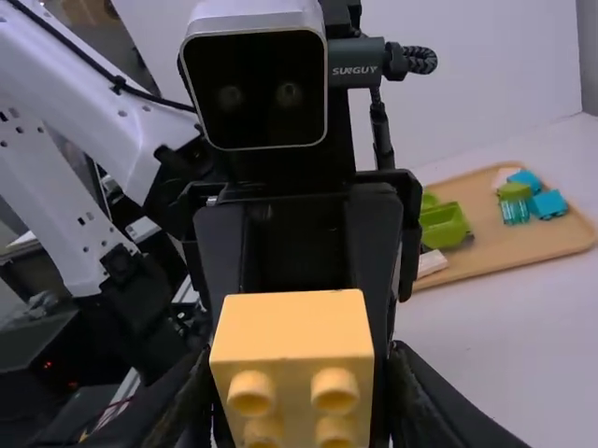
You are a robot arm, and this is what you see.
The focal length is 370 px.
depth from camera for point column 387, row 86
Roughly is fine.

71 cm

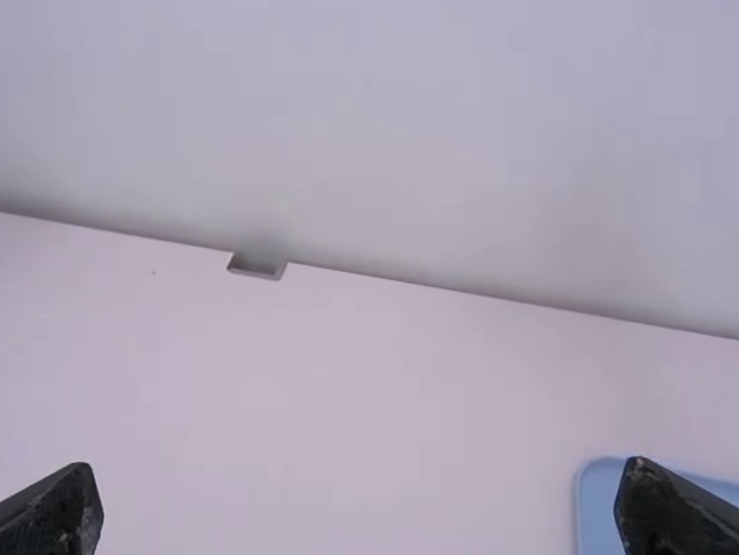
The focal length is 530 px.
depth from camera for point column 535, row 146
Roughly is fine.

48 cm

